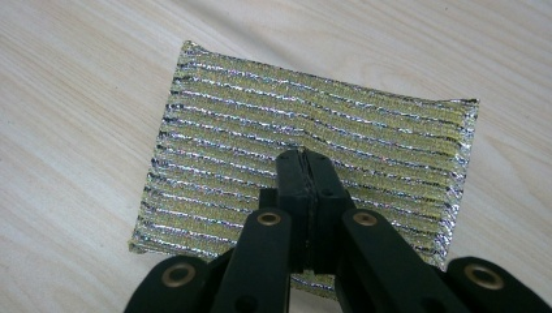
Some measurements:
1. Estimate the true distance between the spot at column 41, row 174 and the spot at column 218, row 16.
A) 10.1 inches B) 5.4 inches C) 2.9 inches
B
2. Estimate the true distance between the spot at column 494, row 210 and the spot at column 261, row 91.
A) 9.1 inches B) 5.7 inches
B
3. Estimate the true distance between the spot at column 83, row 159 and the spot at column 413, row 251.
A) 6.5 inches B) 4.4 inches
A
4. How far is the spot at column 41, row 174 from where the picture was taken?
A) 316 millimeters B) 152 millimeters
B
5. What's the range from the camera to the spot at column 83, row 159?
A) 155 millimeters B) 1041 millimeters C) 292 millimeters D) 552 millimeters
A
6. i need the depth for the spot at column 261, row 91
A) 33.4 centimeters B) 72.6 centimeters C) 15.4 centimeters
C
